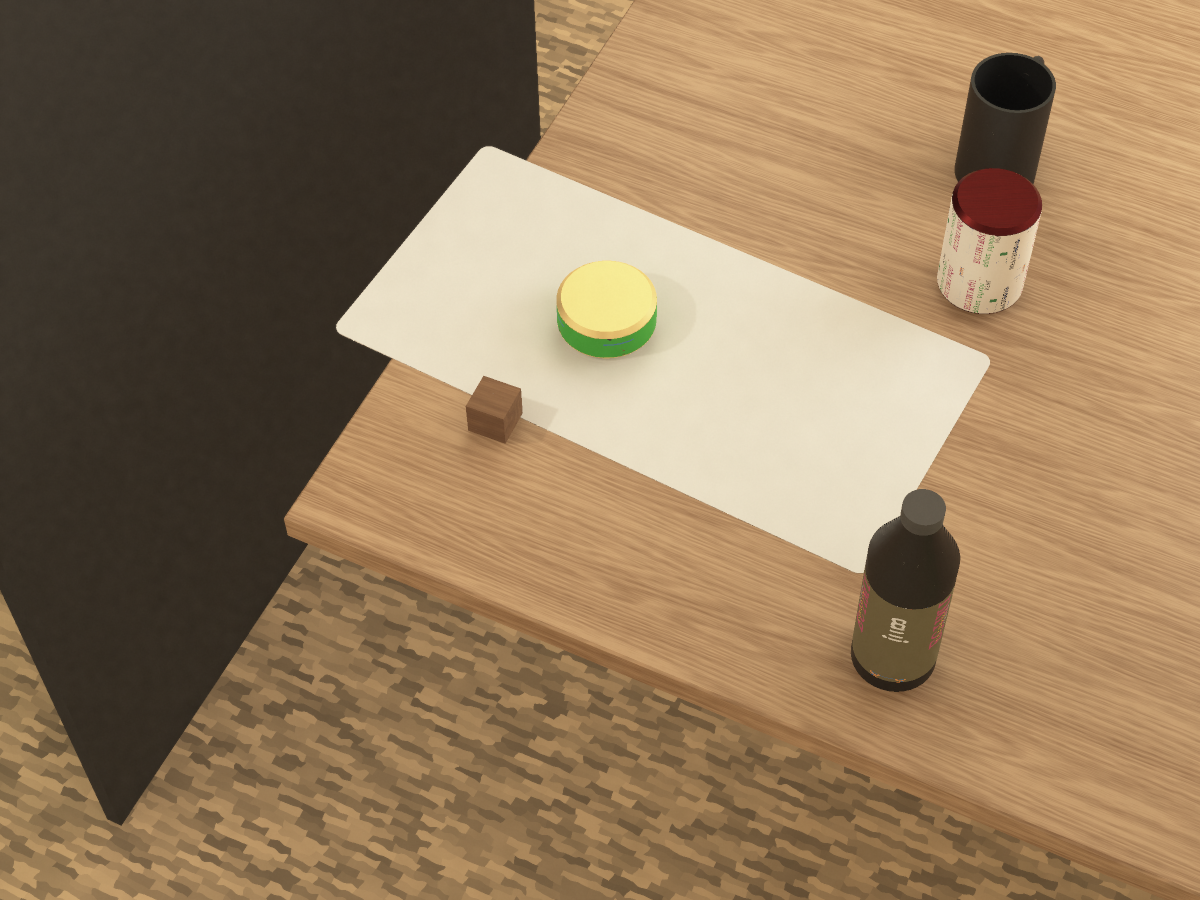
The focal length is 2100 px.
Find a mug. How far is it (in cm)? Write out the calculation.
Location: (1005, 128)
Edge pixels: (997, 167), (1018, 53)
Size in the image = √((1018 − 997)² + (167 − 53)²) = 116 px
Physical size ≈ 10.0 cm
Distance from the camera = focal length × physical size ÷ size in the image = 2100 × 10.0 ÷ 116 = 181.0 cm
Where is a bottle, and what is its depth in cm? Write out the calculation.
Location: (905, 595)
Edge pixels: (863, 580), (950, 600)
Size in the image = √((950 − 863)² + (600 − 580)²) = 89 px
Physical size ≈ 6.3 cm
Distance from the camera = focal length × physical size ÷ size in the image = 2100 × 6.3 ÷ 89 = 148.7 cm
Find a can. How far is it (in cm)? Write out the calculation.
Location: (988, 240)
Edge pixels: (971, 311), (1004, 169)
Size in the image = √((1004 − 971)² + (311 − 169)²) = 146 px
Physical size ≈ 12.5 cm
Distance from the camera = focal length × physical size ÷ size in the image = 2100 × 12.5 ÷ 146 = 179.8 cm
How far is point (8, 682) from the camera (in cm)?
260.2
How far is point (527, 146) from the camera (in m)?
2.941
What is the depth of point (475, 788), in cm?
251.1
